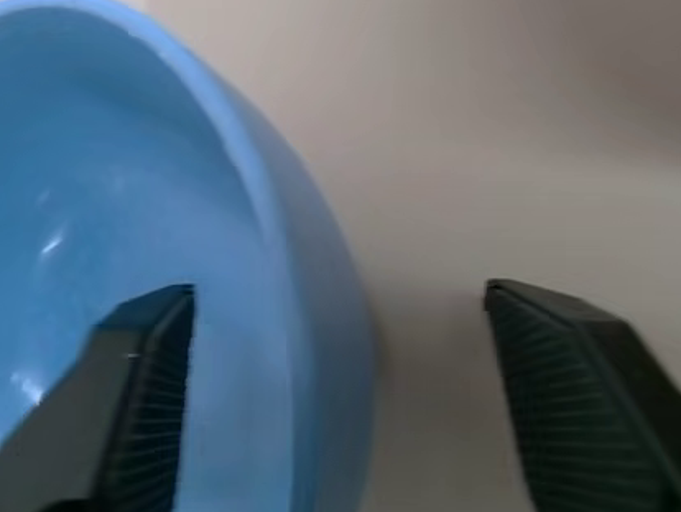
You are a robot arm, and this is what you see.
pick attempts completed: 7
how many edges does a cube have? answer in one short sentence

a cube has 12 edges.

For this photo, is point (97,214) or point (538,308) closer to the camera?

point (538,308)

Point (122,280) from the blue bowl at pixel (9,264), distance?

3.1 centimetres

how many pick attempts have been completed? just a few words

7 pick attempts

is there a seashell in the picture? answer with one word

no

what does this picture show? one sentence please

a close-up of a blue bowl on a pale surface, with the two dark ridged fingers of a gripper on either side of its rim.

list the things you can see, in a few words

blue bowl, gripper fingers, pale surface

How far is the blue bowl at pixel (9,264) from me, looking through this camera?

16.0 centimetres

